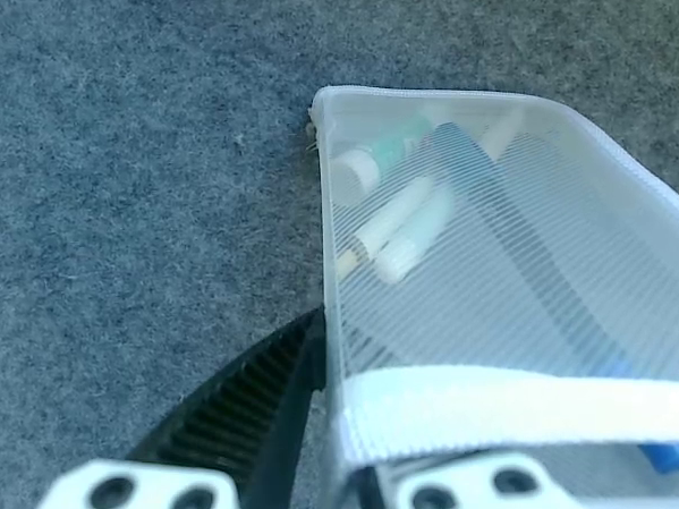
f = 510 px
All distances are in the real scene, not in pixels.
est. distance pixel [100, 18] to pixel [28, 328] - 6.3 in
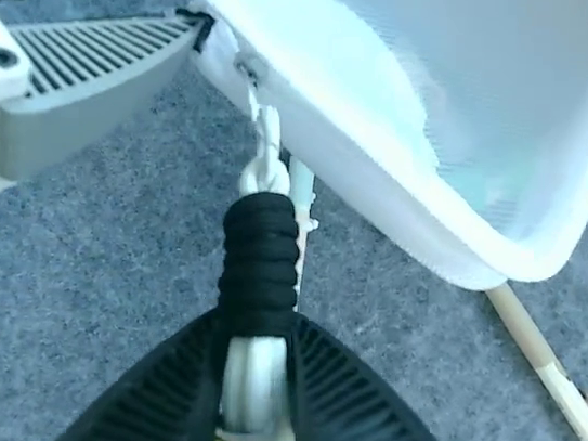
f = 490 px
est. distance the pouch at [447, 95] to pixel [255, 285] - 6.4 in
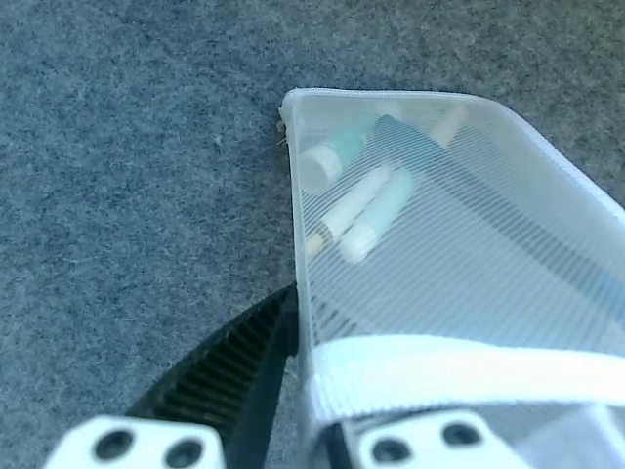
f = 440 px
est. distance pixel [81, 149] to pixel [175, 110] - 2.3 in
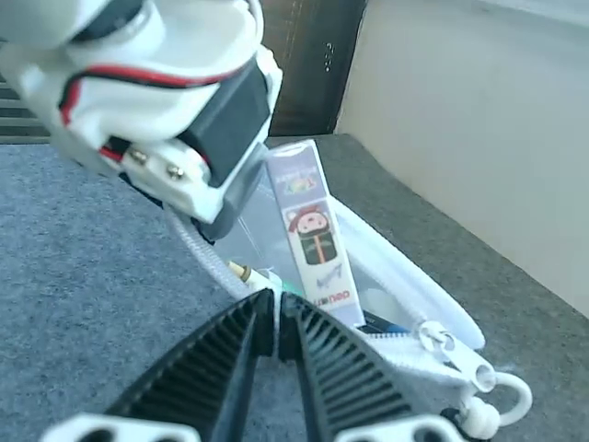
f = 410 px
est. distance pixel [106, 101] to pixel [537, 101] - 18.1 in
